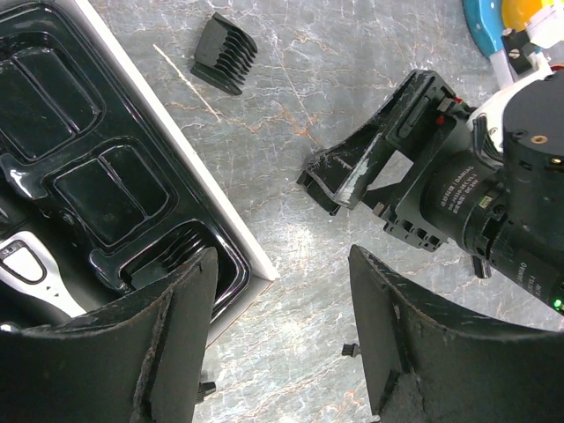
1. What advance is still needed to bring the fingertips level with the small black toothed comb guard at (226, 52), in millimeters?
180 mm
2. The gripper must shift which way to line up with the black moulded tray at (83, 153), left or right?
left
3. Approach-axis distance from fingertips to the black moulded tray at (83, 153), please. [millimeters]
58 mm
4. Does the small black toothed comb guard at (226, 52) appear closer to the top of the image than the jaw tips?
yes
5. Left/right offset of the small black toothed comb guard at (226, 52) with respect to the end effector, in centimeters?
4 cm left
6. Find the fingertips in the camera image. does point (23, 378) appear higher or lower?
lower
